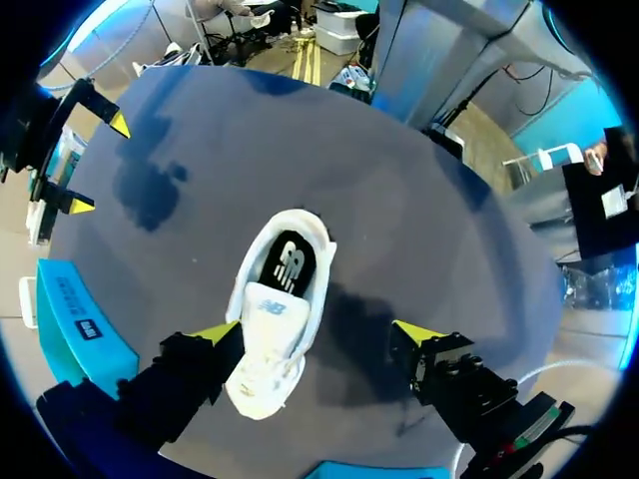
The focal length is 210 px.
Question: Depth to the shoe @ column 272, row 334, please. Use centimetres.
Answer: It's 18.7 cm away.

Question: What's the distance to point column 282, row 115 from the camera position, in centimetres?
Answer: The camera is 32.6 cm from point column 282, row 115.

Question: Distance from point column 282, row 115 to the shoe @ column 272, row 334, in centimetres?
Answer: The distance is about 34.9 cm.

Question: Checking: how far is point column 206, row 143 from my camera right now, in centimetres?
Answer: It's roughly 31.5 cm from the lens.

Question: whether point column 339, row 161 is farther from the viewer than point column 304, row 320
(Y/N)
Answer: Y

